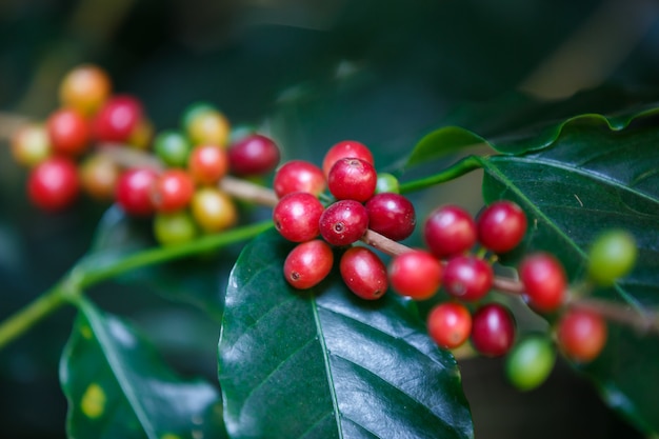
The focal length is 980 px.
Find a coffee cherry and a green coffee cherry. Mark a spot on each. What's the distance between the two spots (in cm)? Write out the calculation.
Coffee cherry: pixel (543, 281), depth ≈ 24.1 cm
Green coffee cherry: pixel (612, 257), depth ≈ 23.3 cm
Offset across the image ≈ 1.6 cm
Depth offset = 24.1 - 23.3 = 0.8 cm
Straight-line distance = sqrt(offset across the image^2 + depth offset^2) = sqrt(1.6^2 + 0.8^2) = 1.8 cm
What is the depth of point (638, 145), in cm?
30.9
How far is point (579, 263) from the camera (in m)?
0.287
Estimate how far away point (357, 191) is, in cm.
29.5
